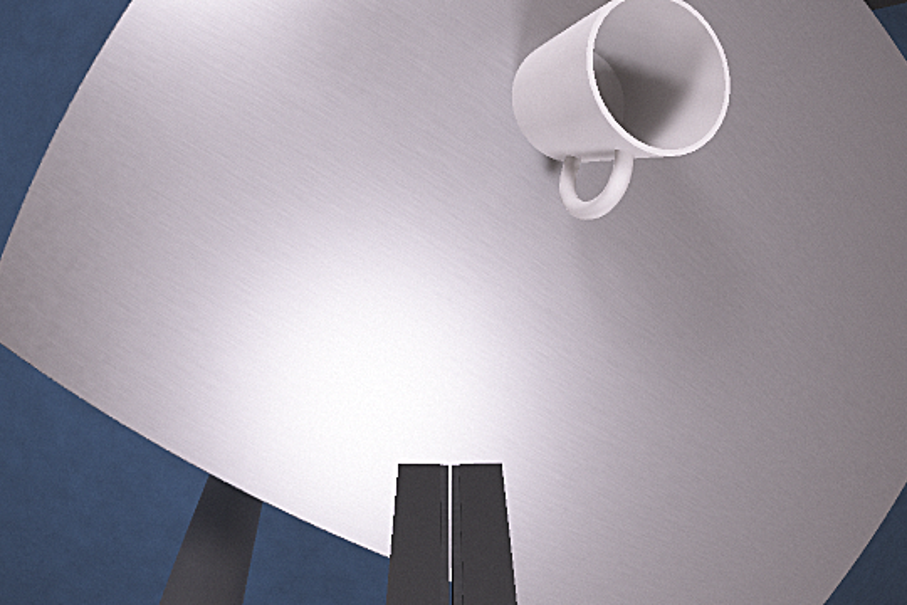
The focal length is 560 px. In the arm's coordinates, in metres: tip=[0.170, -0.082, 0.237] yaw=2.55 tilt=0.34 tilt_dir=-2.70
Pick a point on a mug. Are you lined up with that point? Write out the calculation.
Mug: pixel (637, 83)
Spot straight below the gripper: (376, 288)
Error right in the picture: about 0.166 m
Error up in the picture: about 0.135 m
Picture right, in the arm's axes = (cos(yaw), sin(yaw)) = (cos(2.55), sin(2.55)) = (-0.830, 0.558)
Picture up, in the arm's axes = (-sin(yaw), cos(yaw)) = (-0.558, -0.830)
Move = error right * picture right + error up * picture up = 0.166 * (-0.830, 0.558) + 0.135 * (-0.558, -0.830) = (-0.213, -0.019) m
Goal = tip + move = (0.170, -0.082) + (-0.213, -0.019) = (-0.043, -0.101) m
Distance to move = sqrt((-0.213)^2 + (-0.019)^2) = 0.214 m
Lined up (within 0.02 m)? 0.214 >= 0.02, so no
